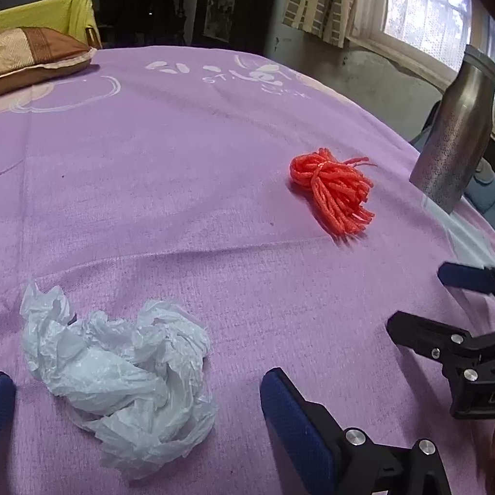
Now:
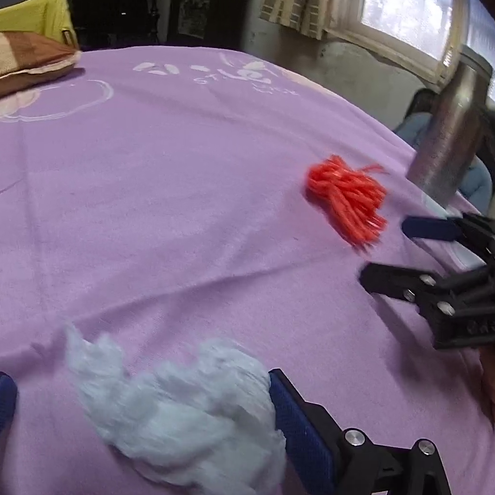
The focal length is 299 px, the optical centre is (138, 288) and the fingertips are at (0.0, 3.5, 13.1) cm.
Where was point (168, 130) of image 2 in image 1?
[165, 123]
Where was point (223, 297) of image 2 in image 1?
[183, 269]
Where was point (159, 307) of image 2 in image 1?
[115, 272]
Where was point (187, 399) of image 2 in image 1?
[117, 350]
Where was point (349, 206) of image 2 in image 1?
[330, 196]
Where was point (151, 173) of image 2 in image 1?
[139, 160]
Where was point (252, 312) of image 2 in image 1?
[211, 286]
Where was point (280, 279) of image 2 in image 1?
[246, 259]
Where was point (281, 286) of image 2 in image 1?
[246, 265]
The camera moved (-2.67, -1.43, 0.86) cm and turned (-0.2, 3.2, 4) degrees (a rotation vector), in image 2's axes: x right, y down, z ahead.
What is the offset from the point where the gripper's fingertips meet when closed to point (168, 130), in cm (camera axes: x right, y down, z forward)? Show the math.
In image 1: (165, 123)
Lens distortion: too large to triangulate
Depth ≈ 23.7 cm
Right of the camera ≈ 2.7 cm
Down from the camera ≈ -14.1 cm
From the fingertips = (right, down, depth) − fingertips = (2.7, -14.1, 23.7) − (0.0, 3.5, 13.1) = (2.7, -17.6, 10.6) cm
Between the fingers? no
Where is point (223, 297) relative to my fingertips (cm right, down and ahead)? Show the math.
In image 1: (183, 269)
Lens distortion: small
Corrected for the turn = (183, 269) rotated by (0.2, -3.2, -4) degrees = (165, 266)
Shift in x = 165 − 223 = -58 px
Pixels from centre = 165 − 138 = 27 px
Depth = (focal length × move right − pixels from centre × move ahead) / shift = (299 × (-2.67) − 27 × 0.86) / (-58) = (-798.33 − 23.22) / (-58) = -821.55 / (-58) = 14.2 cm
Right of the camera ≈ 4.2 cm
Down from the camera ≈ 0.4 cm
From the fingertips = (right, down, depth) − fingertips = (4.2, 0.4, 14.2) − (0.0, 3.5, 13.1) = (4.2, -3.1, 1.1) cm
Between the fingers? no
